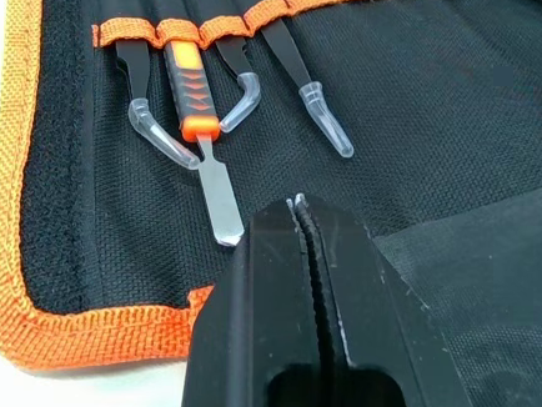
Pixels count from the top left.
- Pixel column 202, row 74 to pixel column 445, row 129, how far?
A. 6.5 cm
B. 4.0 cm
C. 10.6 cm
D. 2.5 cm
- A
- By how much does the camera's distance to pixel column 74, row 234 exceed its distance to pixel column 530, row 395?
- 2.0 cm.
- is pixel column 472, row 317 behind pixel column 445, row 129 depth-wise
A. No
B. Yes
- A
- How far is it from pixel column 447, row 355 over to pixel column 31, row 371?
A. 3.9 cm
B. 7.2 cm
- B
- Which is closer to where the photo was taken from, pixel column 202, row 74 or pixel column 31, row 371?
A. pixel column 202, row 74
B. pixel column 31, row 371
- B
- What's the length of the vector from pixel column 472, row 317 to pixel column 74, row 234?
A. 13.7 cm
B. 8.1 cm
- B
